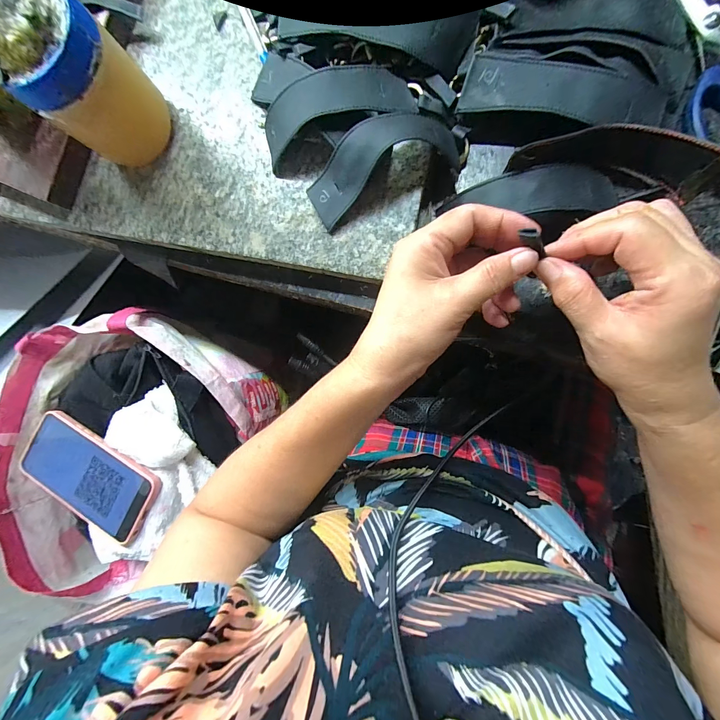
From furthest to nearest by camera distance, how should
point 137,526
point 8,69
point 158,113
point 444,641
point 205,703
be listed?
point 137,526 → point 158,113 → point 8,69 → point 444,641 → point 205,703

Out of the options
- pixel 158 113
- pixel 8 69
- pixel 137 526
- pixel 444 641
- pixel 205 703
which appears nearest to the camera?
pixel 205 703

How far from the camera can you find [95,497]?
351mm

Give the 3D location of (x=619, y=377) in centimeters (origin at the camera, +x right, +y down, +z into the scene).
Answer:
(14.7, 1.0, 18.3)

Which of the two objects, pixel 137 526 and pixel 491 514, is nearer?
pixel 491 514

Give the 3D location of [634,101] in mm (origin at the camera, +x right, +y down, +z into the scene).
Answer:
(188, -177, 221)

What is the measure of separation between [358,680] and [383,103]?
0.346 metres

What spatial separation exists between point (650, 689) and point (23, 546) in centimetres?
59.3

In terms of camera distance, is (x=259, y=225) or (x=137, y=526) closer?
(x=259, y=225)

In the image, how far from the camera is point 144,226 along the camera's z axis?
0.287 metres

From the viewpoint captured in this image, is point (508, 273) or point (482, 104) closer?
point (508, 273)

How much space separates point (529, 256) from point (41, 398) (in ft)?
1.779

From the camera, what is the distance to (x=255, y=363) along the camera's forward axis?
469 mm

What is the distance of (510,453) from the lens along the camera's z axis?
35.3 centimetres

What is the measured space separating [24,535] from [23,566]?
3.5 cm

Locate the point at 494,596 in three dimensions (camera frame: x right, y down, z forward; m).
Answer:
(0.078, 0.138, 0.189)

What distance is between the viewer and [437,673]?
0.519ft

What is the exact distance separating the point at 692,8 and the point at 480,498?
38.6cm

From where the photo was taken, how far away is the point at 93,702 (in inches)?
5.53

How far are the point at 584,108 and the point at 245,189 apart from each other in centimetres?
25.6

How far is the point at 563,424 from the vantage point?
0.410 metres

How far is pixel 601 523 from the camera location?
37.1 centimetres

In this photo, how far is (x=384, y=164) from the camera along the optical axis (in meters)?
0.251
